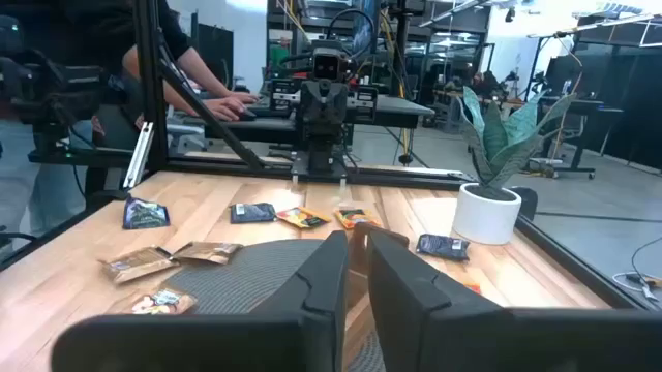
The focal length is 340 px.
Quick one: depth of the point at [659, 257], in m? ~2.365m
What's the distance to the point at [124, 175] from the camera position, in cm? ~72.1cm
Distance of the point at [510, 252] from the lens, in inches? ~20.3in
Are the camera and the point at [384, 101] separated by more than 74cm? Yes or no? Yes
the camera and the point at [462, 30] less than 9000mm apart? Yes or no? Yes
